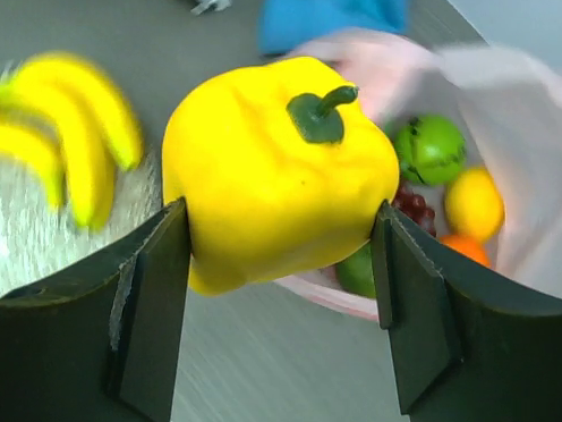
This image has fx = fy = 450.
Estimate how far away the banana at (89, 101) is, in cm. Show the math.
Actual span ≈ 13.8 cm
Endpoints: (35, 56), (143, 146)
Span in pixels = √((143 − 35)² + (146 − 56)²) = 141 px
Depth = focal length × actual span ÷ span in pixels = 450 × 13.8 ÷ 141 = 44.0 cm
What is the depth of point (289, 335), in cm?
45.1
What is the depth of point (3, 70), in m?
0.460
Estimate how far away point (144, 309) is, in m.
0.091
